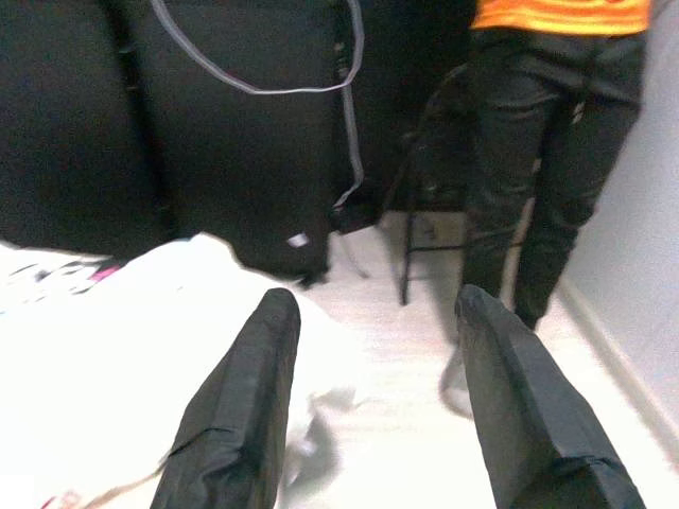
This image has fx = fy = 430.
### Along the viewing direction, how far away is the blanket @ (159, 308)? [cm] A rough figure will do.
51 cm

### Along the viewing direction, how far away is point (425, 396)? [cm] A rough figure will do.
107 cm

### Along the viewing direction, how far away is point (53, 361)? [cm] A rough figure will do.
47 cm

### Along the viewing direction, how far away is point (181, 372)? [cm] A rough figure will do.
46 cm

